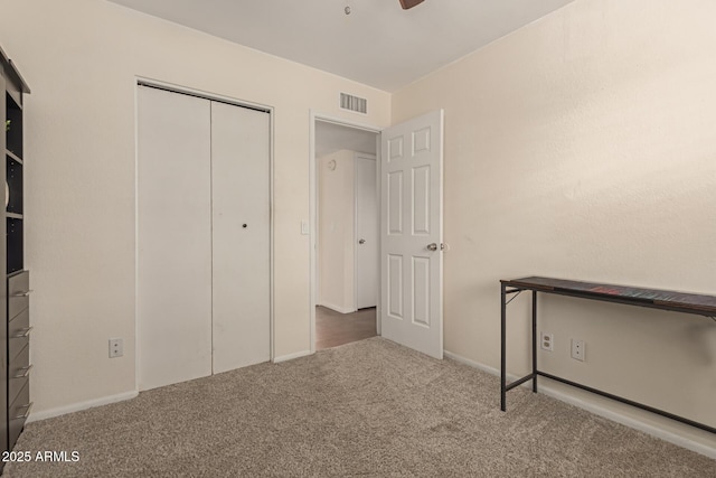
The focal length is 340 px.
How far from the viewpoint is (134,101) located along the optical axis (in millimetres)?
2184

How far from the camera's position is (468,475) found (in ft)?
4.90

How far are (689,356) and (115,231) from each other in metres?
3.20

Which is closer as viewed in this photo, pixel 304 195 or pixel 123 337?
pixel 123 337

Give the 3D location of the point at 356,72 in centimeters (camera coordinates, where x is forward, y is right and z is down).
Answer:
(301, -1, -146)

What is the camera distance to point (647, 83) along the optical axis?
1.80 metres

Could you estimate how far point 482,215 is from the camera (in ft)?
8.55

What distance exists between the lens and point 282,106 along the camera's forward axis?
9.21 feet

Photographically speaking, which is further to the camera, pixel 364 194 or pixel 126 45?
pixel 364 194

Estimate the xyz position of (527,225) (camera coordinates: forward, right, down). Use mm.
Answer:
(2324, 1145, -91)

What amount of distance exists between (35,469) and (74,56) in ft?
7.04

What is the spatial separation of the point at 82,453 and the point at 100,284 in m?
0.90

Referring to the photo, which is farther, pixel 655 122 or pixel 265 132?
pixel 265 132

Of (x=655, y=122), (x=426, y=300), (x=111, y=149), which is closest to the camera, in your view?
(x=655, y=122)

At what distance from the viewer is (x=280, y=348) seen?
2.81 m

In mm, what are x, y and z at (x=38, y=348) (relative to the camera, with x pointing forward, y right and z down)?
(1919, -1781, 611)

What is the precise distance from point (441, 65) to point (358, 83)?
78 centimetres

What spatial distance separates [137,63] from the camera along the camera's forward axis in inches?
86.4

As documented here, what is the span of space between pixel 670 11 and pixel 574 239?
1.22 m

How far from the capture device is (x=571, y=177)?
2.10 metres

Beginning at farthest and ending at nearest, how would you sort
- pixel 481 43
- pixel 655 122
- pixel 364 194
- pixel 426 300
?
pixel 364 194 > pixel 426 300 > pixel 481 43 > pixel 655 122

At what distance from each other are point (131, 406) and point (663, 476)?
275cm

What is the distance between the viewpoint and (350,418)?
1.95m
